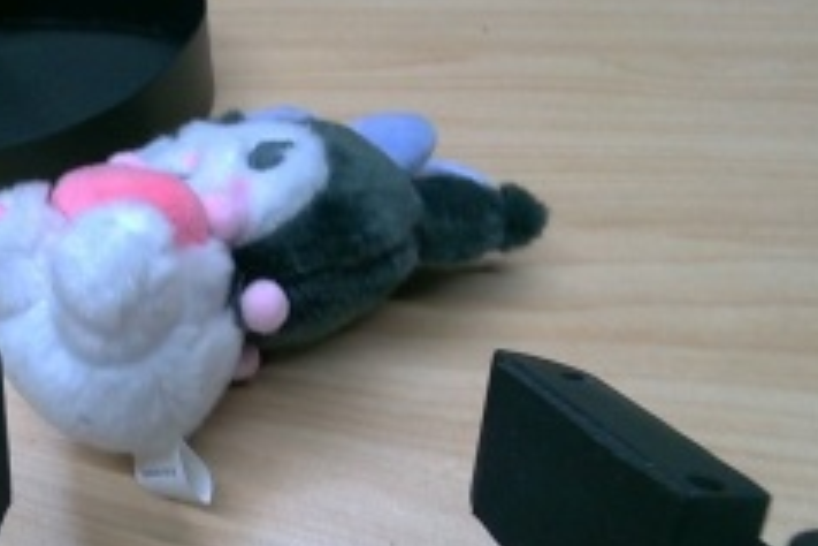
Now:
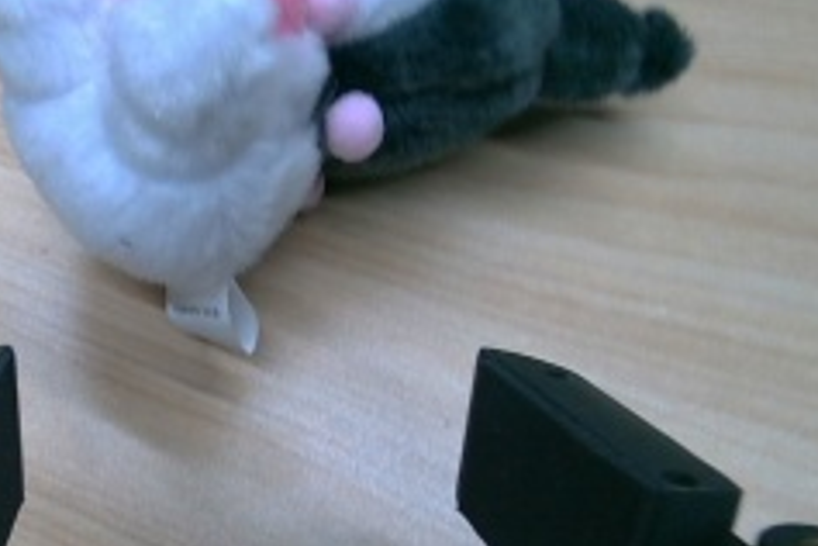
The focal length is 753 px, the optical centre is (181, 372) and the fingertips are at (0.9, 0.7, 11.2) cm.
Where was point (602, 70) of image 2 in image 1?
[469, 236]
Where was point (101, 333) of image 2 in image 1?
[83, 504]
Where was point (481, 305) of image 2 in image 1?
[410, 438]
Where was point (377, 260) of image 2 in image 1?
[317, 413]
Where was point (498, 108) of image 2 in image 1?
[383, 276]
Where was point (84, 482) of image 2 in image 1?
out of view
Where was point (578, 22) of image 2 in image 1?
[437, 203]
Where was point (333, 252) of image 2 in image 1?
[277, 411]
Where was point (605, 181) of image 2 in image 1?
[505, 322]
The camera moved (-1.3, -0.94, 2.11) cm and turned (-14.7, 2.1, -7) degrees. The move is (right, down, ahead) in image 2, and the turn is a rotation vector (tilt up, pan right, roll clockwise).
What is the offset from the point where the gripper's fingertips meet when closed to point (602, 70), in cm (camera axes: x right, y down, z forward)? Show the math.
Same point in image 1: (469, 236)
Lens distortion: small
With the camera's turn undone = (469, 236) rotated by (14.7, -2.1, 7) degrees = (486, 64)
Disparity in x = 486 - 602 = -116 px
Pixels from centre = 486 - 181 = 305 px
Depth = (focal length * move right - pixels from centre * move ahead) / disparity = (753 * (-1.3) - 305 * 2.11) / (-116) = (-978.9 - 643.55) / (-116) = -1622.45 / (-116) = 14.0 cm
Right of the camera = (x - centre x) * depth / focal length = (602 - 181) * 14.0 / 753 = 7.8 cm
Down from the camera = (y - centre y) * depth / focal length = (70 - 372) * 14.0 / 753 = -5.6 cm
From the fingertips = (right, down, depth) - fingertips = (7.8, -5.6, 14.0) - (0.9, 0.7, 11.2) = (6.9, -6.3, 2.8) cm
Is that point where the fingertips would close? no
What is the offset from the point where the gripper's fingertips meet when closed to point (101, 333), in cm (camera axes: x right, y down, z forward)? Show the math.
Same point in image 1: (83, 504)
Lens distortion: small
With the camera's turn undone = (83, 504) rotated by (14.7, -2.1, 7) degrees = (52, 295)
Disparity in x = 52 - 101 = -49 px
Pixels from centre = 52 - 181 = -129 px
Depth = (focal length * move right - pixels from centre * move ahead) / disparity = (753 * (-1.3) - (-129) * 2.11) / (-49) = (-978.9 - (-272.19)) / (-49) = -706.71 / (-49) = 14.4 cm
Right of the camera = (x - centre x) * depth / focal length = (101 - 181) * 14.4 / 753 = -1.5 cm
Down from the camera = (y - centre y) * depth / focal length = (333 - 372) * 14.4 / 753 = -0.7 cm
From the fingertips = (right, down, depth) - fingertips = (-1.5, -0.7, 14.4) - (0.9, 0.7, 11.2) = (-2.4, -1.4, 3.2) cm
Is that point where the fingertips would close? no
